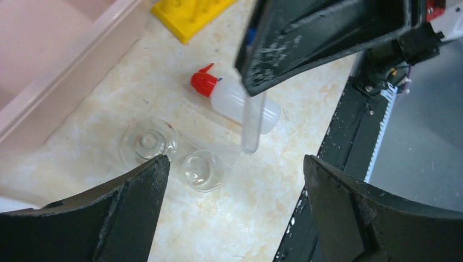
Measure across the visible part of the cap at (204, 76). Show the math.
Physical size ≈ 3.5 cm
Opposite edges: (196, 72), (216, 83)
Size in the image = √((216 − 196)² + (83 − 72)²) = 23 px
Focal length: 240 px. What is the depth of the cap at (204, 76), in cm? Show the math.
Distance from the camera = focal length × physical size ÷ size in the image = 240 × 3.5 ÷ 23 = 36.5 cm
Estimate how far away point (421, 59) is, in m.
0.43
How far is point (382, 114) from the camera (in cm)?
51.5
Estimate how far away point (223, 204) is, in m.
0.38
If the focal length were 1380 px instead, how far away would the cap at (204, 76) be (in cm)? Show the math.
Distance from the camera = focal length × physical size ÷ size in the image = 1380 × 3.5 ÷ 23 = 210.0 cm
